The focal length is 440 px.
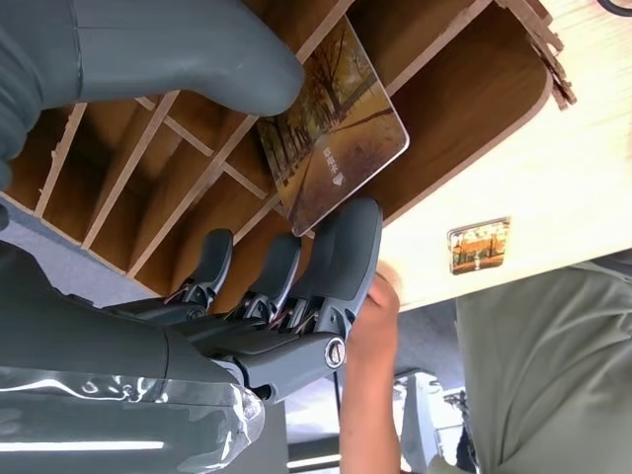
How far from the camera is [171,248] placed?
255 mm

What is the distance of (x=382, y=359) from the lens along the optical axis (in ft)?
1.58

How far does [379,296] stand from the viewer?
48.1 centimetres

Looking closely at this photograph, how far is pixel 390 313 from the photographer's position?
49.1 cm
